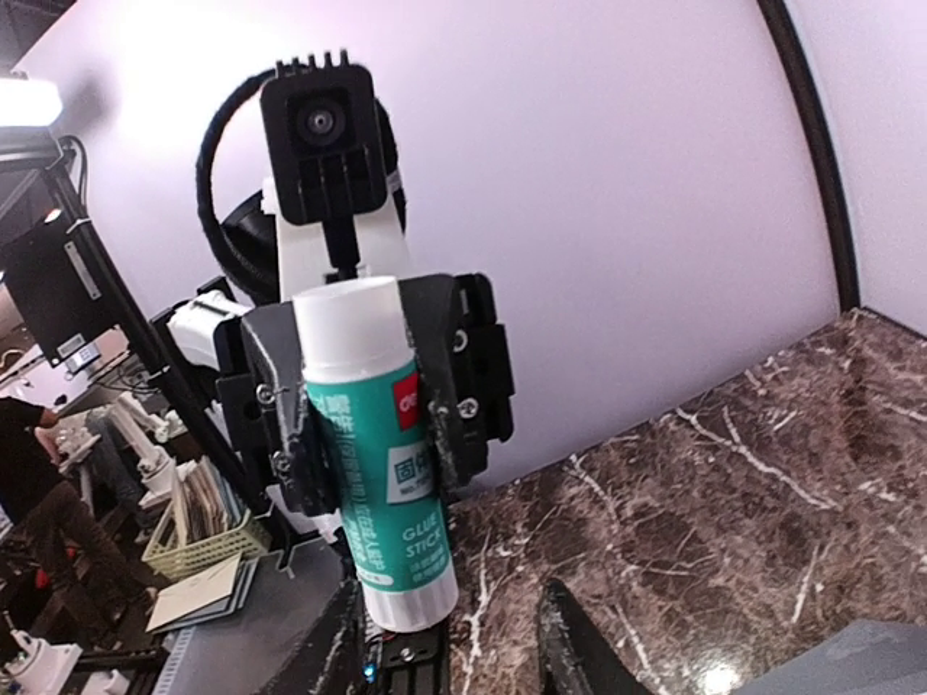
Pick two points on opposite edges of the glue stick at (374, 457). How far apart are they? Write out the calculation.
True span ≈ 1.9 cm
Endpoints: (335, 466), (425, 446)
Span in the image = √((425 − 335)² + (466 − 446)²) = 92 px
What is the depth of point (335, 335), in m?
0.09
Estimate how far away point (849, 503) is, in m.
0.36
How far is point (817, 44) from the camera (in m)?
0.45
